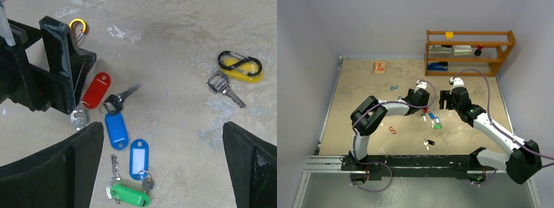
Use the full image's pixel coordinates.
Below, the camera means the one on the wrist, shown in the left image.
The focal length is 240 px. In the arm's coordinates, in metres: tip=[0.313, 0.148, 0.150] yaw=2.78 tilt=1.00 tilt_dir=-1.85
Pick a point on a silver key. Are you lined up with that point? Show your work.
Silver key: at (224, 87)
Going straight down, the gripper lands at: (178, 126)
Gap right in the image ≈ 0.055 m
Gap up in the image ≈ 0.045 m
Image right, in the arm's axes = (cos(yaw), sin(yaw)) = (cos(2.78), sin(2.78)) = (-0.935, 0.354)
Image up, in the arm's axes = (-sin(yaw), cos(yaw)) = (-0.354, -0.935)
Move = gap right × image right + gap up × image up = 0.055 × (-0.935, 0.354) + 0.045 × (-0.354, -0.935) = (-0.067, -0.023) m
Target = tip + move = (0.313, 0.148) + (-0.067, -0.023) = (0.246, 0.125) m
Length of the move = √((-0.067)² + (-0.023)²) = 0.071 m
Lined up (within 0.02 m)? 0.071 ≥ 0.02, so no
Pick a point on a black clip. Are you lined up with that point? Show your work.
Black clip: at (242, 69)
Going straight down, the gripper lands at: (178, 126)
Gap right in the image ≈ 0.076 m
Gap up in the image ≈ 0.066 m
Image right, in the arm's axes = (cos(yaw), sin(yaw)) = (cos(2.78), sin(2.78)) = (-0.935, 0.354)
Image up, in the arm's axes = (-sin(yaw), cos(yaw)) = (-0.354, -0.935)
Move = gap right × image right + gap up × image up = 0.076 × (-0.935, 0.354) + 0.066 × (-0.354, -0.935) = (-0.094, -0.035) m
Target = tip + move = (0.313, 0.148) + (-0.094, -0.035) = (0.219, 0.113) m
Length of the move = √((-0.094)² + (-0.035)²) = 0.100 m
Lined up (within 0.02 m)? 0.100 ≥ 0.02, so no
